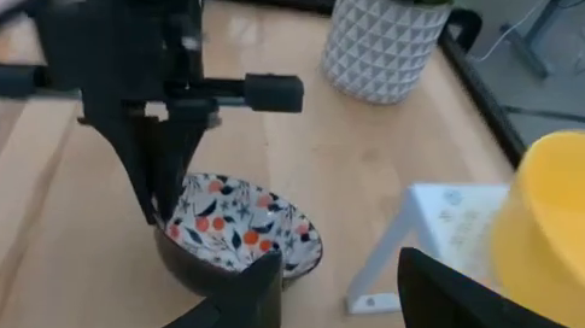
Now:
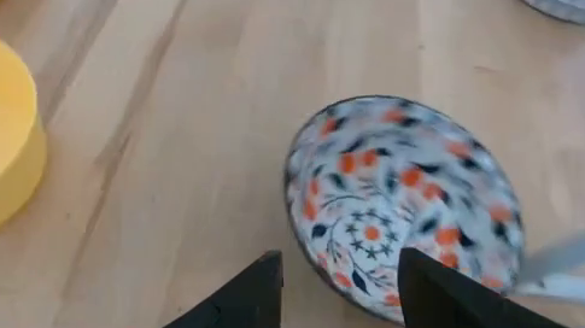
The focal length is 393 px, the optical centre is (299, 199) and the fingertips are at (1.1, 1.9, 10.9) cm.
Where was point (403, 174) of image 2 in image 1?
[244, 235]
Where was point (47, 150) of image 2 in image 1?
out of view
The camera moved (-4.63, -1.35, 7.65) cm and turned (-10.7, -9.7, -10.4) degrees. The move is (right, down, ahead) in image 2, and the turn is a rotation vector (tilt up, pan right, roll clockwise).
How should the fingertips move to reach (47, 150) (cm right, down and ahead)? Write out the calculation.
In image 1: out of view, so can't triangulate
Depth ≈ 22.5 cm
Right of the camera ≈ -14.6 cm
Down from the camera ≈ -2.8 cm
Offset = (right, down, depth) - fingertips = (-14.6, -2.8, 22.5) - (1.1, 1.9, 10.9) = (-15.7, -4.7, 11.6) cm
Would the fingertips close on that exact spot? no
